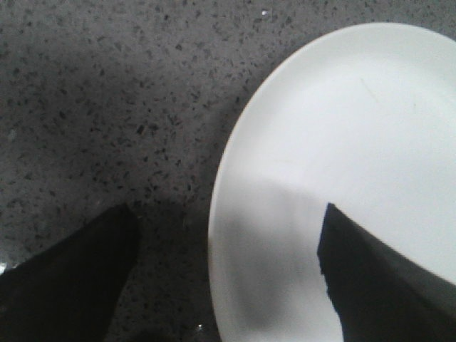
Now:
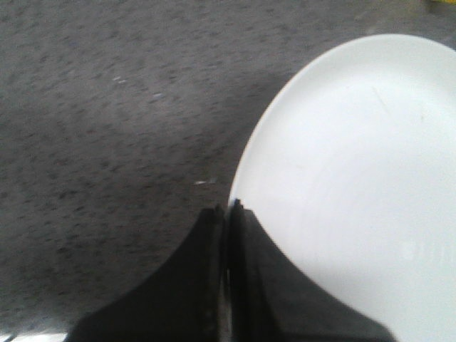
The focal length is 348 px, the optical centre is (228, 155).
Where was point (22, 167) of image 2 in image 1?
[88, 82]
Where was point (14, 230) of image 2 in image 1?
[71, 167]
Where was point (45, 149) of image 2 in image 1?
[120, 63]
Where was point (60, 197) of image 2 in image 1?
[135, 132]
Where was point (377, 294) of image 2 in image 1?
out of view
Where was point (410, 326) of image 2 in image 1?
out of view
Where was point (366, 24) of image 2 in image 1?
out of view
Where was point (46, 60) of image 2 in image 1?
out of view
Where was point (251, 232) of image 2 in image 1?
on the gripper
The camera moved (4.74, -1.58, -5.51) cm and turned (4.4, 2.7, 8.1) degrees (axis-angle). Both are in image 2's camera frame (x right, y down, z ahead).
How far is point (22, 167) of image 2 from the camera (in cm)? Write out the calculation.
Same point in image 1: (88, 82)
Lens distortion: small
Without the rotation = (88, 82) rotated by (-4.4, -2.7, -8.1) degrees = (63, 130)
Parallax in x = 63 − 22 = 41 px
Pixels from centre = 63 − 228 = -165 px
Depth = (focal length × move right − pixels from centre × move ahead) / parallax = (348 × 4.74 − (-165) × (-5.51)) / 41 = (1649.52 − 909.15) / 41 = 740.37 / 41 = 18.1 cm
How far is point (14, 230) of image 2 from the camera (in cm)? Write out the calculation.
Same point in image 1: (71, 167)
Lens distortion: small
Without the rotation = (71, 167) rotated by (-4.4, -2.7, -8.1) degrees = (55, 218)
Parallax in x = 55 − 14 = 41 px
Pixels from centre = 55 − 228 = -173 px
Depth = (focal length × move right − pixels from centre × move ahead) / parallax = (348 × 4.74 − (-173) × (-5.51)) / 41 = (1649.52 − 953.23) / 41 = 696.29 / 41 = 17.0 cm
